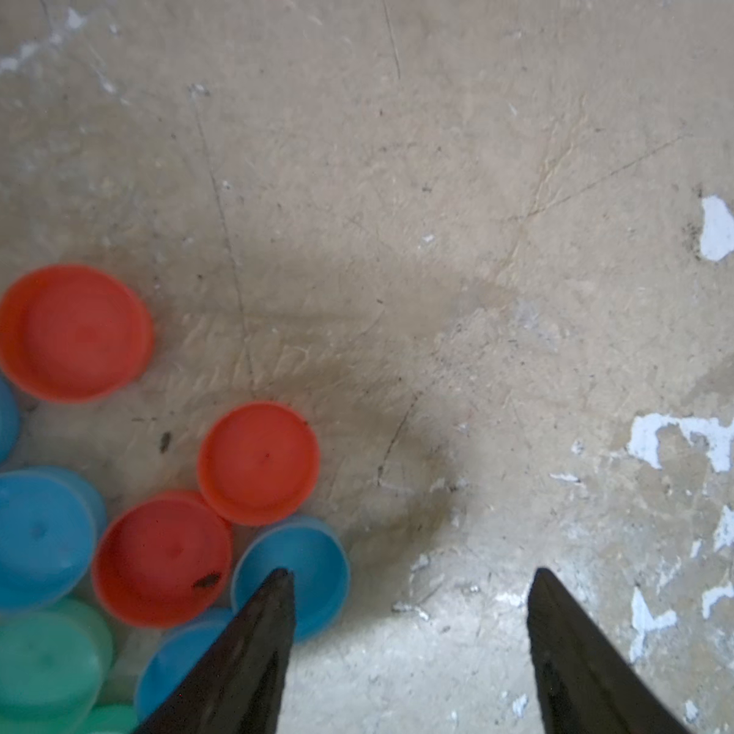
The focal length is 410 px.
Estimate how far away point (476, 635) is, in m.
0.118
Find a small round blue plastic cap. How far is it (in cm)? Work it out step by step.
Position in the image: (18, 533)
Endpoints: (7, 472), (34, 608)
Size in pixels = √((34 − 7)² + (608 − 472)²) = 139 px
Physical size ≈ 2.6 cm
Depth = focal length × physical size / size in pixels = 410 × 2.6 / 139 = 7.7 cm
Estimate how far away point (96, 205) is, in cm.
9.0
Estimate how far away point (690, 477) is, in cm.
14.0
